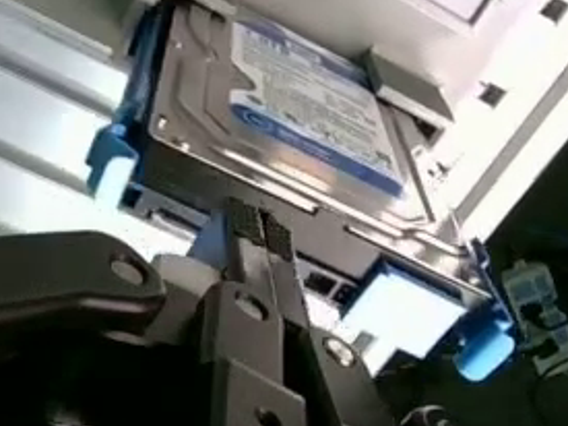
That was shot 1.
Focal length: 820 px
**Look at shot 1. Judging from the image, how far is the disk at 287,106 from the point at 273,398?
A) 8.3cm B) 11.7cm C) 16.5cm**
C

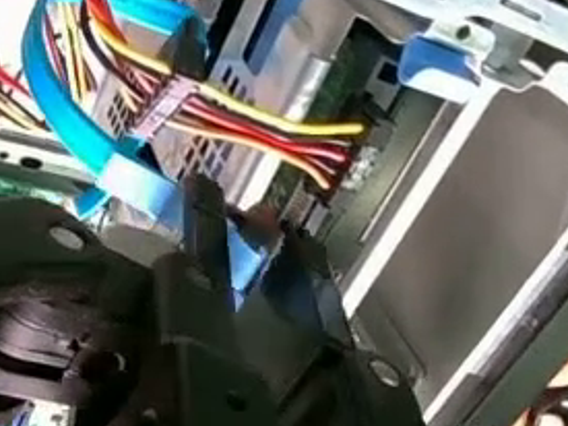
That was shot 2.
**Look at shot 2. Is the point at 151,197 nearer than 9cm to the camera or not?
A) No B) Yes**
A

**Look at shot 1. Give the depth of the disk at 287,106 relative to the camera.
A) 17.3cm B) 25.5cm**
B

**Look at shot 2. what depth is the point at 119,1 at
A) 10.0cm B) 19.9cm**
B

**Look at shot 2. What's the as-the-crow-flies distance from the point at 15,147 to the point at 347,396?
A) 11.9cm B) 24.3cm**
B

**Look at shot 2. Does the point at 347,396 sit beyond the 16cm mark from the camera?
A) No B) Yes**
A

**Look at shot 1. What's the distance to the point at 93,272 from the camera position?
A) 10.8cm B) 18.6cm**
A

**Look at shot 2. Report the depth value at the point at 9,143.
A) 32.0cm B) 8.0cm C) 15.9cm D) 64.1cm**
A

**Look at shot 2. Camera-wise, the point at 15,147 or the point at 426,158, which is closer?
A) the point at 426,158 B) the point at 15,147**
A

